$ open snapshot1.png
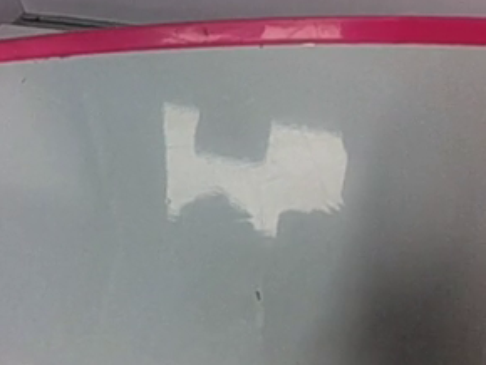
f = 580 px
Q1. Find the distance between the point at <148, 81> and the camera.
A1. 12.2 cm

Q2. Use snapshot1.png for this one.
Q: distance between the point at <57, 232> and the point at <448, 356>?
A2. 9.4 cm

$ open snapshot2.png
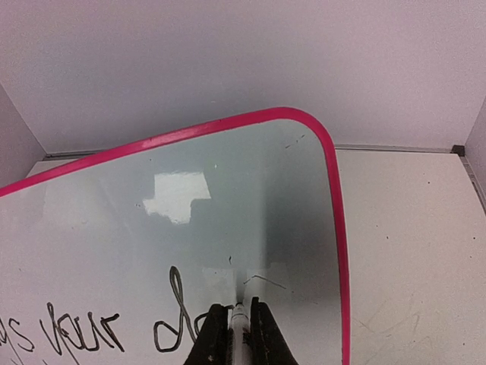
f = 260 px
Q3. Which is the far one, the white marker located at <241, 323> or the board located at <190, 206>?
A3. the board

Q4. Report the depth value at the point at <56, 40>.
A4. 39.6 cm

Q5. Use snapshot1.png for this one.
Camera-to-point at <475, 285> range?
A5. 11.2 cm

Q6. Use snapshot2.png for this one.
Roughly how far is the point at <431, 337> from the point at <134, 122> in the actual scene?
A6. 65.8 cm

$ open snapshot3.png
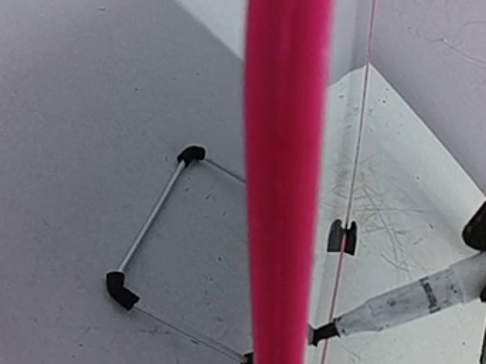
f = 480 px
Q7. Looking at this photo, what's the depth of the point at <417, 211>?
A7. 55.9 cm

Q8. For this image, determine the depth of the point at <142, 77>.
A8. 41.5 cm

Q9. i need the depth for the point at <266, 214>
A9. 4.6 cm

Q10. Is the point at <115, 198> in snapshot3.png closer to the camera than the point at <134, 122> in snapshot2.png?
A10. yes

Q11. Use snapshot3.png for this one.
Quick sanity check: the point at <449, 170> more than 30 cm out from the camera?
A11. yes

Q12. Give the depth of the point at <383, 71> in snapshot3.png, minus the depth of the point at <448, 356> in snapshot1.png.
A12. 65.4 cm

